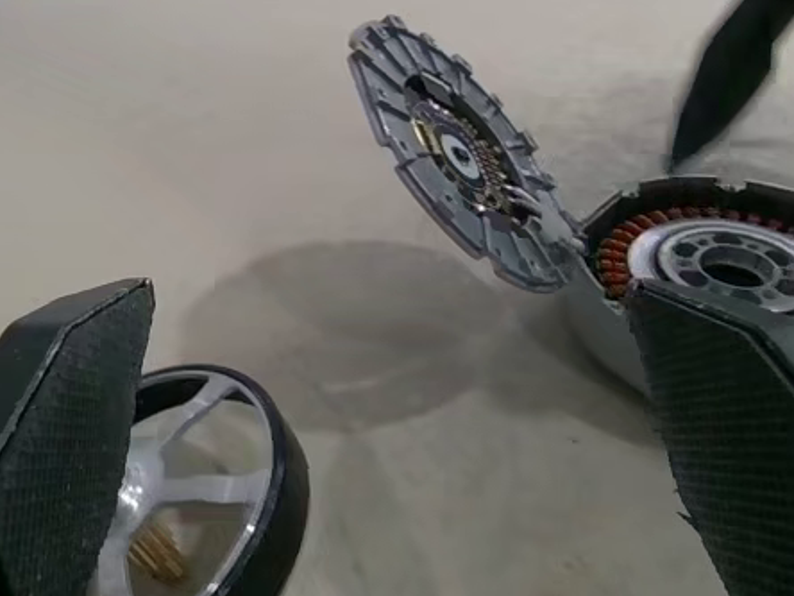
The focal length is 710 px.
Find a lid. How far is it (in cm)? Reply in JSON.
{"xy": [465, 163], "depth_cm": 19.5}
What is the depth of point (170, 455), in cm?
16.1
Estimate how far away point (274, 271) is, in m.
0.25
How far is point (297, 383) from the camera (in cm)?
20.9
